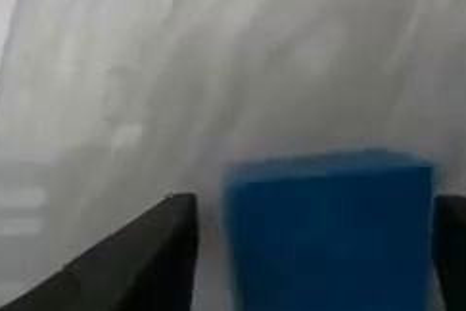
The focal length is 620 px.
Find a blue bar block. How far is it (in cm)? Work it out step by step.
Location: (330, 217)
Endpoints: (238, 305), (426, 305)
Size in pixels = 426 - 238 = 188 px
True size ≈ 3.1 cm
Distance from the camera = focal length · true size / size in pixels = 620 · 3.1 / 188 = 10.2 cm
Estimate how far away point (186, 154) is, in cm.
11.2
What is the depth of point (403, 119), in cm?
11.5
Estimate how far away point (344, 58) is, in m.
0.113
